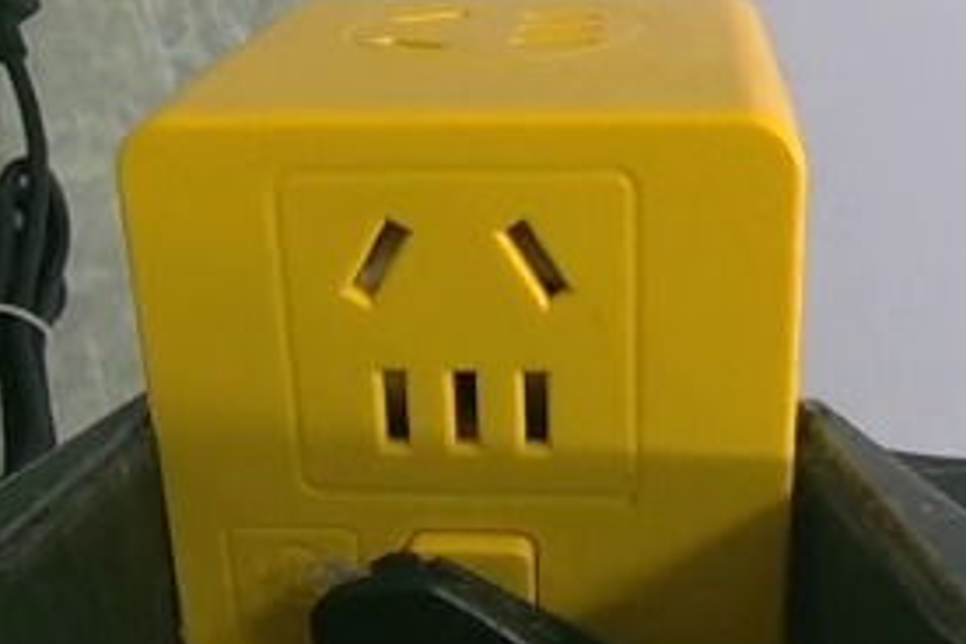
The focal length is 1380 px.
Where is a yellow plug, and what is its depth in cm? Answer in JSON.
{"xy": [463, 246], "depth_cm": 11.5}
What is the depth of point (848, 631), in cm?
11.3
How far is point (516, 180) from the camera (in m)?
0.112
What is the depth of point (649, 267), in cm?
11.4
